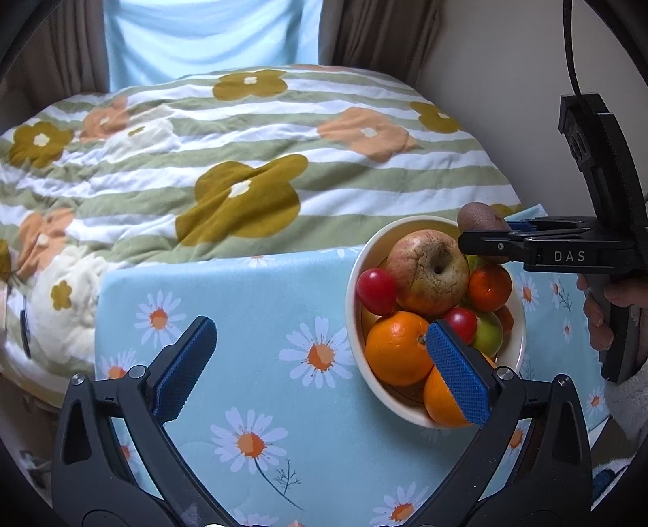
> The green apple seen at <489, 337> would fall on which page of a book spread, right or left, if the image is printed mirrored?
left
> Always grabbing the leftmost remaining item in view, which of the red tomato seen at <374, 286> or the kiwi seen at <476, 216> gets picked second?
the kiwi
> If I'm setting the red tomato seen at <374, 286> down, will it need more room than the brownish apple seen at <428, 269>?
no
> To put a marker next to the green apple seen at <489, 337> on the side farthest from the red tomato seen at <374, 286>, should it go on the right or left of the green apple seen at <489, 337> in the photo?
right
